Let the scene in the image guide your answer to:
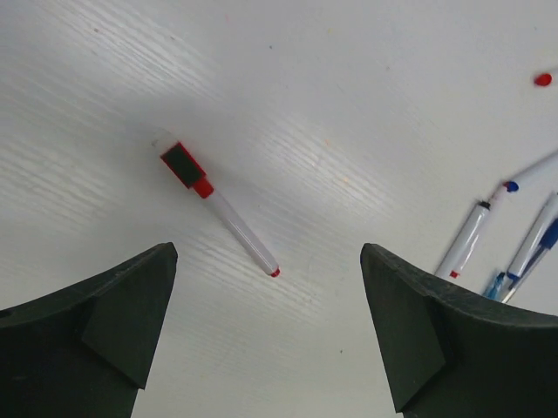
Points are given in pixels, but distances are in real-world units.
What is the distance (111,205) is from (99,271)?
0.131 feet

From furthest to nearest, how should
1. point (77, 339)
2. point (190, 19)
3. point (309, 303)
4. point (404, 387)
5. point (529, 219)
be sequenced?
point (529, 219) > point (309, 303) > point (190, 19) > point (404, 387) > point (77, 339)

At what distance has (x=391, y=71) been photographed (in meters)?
0.215

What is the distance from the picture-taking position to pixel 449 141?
0.245 meters

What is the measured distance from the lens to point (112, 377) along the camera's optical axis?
3.78 inches

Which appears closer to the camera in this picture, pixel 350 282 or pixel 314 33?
pixel 314 33

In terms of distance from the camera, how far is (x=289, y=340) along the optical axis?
0.826ft

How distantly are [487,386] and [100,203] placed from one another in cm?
18.7

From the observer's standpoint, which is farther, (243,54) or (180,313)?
(180,313)

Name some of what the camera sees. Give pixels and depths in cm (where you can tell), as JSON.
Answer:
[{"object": "red-and-black cap", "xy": [187, 168], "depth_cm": 18.2}, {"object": "clear pen", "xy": [240, 233]}]

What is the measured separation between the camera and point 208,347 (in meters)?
0.233

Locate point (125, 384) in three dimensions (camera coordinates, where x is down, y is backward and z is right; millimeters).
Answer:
(52, -104, -48)

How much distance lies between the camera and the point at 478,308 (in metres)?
0.077

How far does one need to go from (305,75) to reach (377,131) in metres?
0.061

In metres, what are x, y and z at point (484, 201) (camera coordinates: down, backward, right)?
(-0.010, -0.268, 0.160)

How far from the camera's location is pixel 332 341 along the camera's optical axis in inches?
10.44

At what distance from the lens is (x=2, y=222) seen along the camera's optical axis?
0.173 m

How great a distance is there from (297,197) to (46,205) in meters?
0.141
